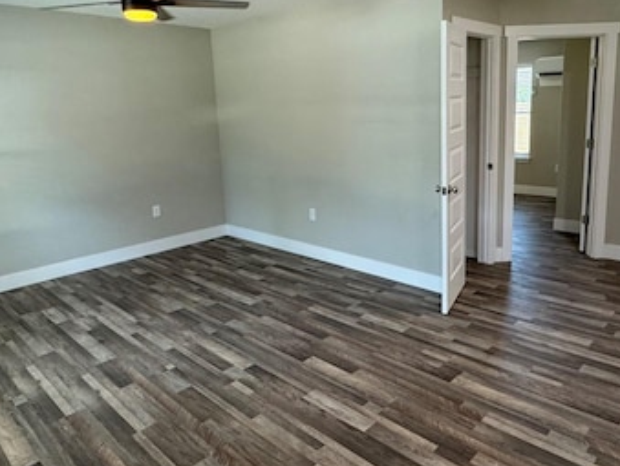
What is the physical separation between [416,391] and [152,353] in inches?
69.0

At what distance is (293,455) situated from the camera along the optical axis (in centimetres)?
231

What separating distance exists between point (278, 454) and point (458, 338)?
1.46 metres

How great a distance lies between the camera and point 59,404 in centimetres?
286

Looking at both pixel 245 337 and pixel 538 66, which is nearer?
pixel 245 337

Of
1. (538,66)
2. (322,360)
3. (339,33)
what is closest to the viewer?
(322,360)

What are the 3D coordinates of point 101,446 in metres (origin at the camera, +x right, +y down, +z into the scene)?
(-0.99, 1.02, 2.49)

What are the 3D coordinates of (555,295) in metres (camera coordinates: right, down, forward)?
(2.00, 0.49, 3.71)

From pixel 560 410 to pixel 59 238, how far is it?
4498mm

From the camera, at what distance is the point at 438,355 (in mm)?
3012

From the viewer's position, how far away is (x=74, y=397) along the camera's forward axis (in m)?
2.91

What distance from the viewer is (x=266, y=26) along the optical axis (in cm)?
478

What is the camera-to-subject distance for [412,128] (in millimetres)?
3740

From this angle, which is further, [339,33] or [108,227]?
[108,227]

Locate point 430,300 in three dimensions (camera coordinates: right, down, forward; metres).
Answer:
(1.00, 0.53, 3.80)

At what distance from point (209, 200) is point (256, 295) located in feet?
6.91

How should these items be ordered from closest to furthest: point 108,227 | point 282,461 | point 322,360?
point 282,461 < point 322,360 < point 108,227

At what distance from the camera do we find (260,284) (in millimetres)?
4402

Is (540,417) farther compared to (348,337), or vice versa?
(348,337)

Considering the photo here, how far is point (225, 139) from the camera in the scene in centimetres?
575

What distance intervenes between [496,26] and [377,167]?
161cm

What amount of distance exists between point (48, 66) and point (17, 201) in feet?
4.16

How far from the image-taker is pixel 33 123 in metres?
4.48
